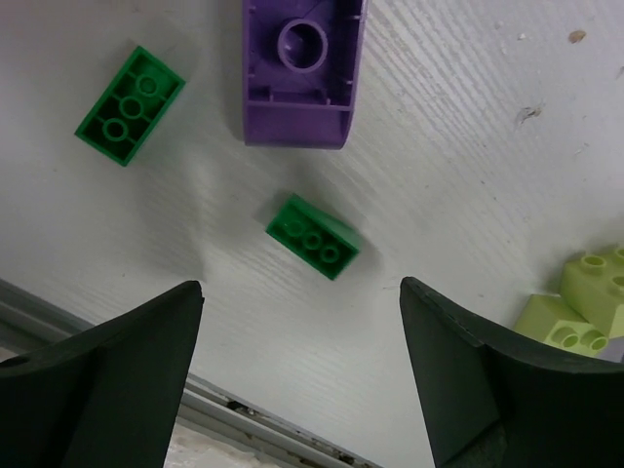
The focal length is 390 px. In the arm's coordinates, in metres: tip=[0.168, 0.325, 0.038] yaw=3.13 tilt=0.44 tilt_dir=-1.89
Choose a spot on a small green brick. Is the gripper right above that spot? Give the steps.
Small green brick: at (137, 97)
Where the gripper would land: (297, 268)
Offset right in the picture ≈ -0.046 m
Offset up in the picture ≈ 0.070 m
Picture right, in the arm's axes = (cos(yaw), sin(yaw)) = (cos(3.13), sin(3.13)) = (-1.000, 0.012)
Picture up, in the arm's axes = (-sin(yaw), cos(yaw)) = (-0.012, -1.000)
Move = offset right × picture right + offset up × picture up = -0.046 × (-1.000, 0.012) + 0.070 × (-0.012, -1.000) = (0.045, -0.071) m
Goal = tip + move = (0.168, 0.325) + (0.045, -0.071) = (0.213, 0.254) m
Distance to move = √(0.045² + (-0.071)²) = 0.084 m
Lined up (within 0.02 m)? 0.084 ≥ 0.02, so no
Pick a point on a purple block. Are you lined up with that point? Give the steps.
Purple block: at (302, 44)
Where the gripper would land: (297, 268)
Offset right in the picture ≈ 0.002 m
Offset up in the picture ≈ 0.084 m
Picture right, in the arm's axes = (cos(yaw), sin(yaw)) = (cos(3.13), sin(3.13)) = (-1.000, 0.012)
Picture up, in the arm's axes = (-sin(yaw), cos(yaw)) = (-0.012, -1.000)
Move = offset right × picture right + offset up × picture up = 0.002 × (-1.000, 0.012) + 0.084 × (-0.012, -1.000) = (-0.003, -0.084) m
Goal = tip + move = (0.168, 0.325) + (-0.003, -0.084) = (0.165, 0.241) m
Distance to move = √((-0.003)² + (-0.084)²) = 0.084 m
Lined up (within 0.02 m)? 0.084 ≥ 0.02, so no
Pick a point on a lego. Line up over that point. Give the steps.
Lego: at (592, 280)
Where the gripper would land: (297, 268)
Offset right in the picture ≈ 0.128 m
Offset up in the picture ≈ -0.011 m
Picture right, in the arm's axes = (cos(yaw), sin(yaw)) = (cos(3.13), sin(3.13)) = (-1.000, 0.012)
Picture up, in the arm's axes = (-sin(yaw), cos(yaw)) = (-0.012, -1.000)
Move = offset right × picture right + offset up × picture up = 0.128 × (-1.000, 0.012) + (-0.011) × (-0.012, -1.000) = (-0.128, 0.013) m
Goal = tip + move = (0.168, 0.325) + (-0.128, 0.013) = (0.040, 0.338) m
Distance to move = √((-0.128)² + 0.013²) = 0.129 m
Lined up before moving (within 0.02 m)? 0.129 ≥ 0.02, so no
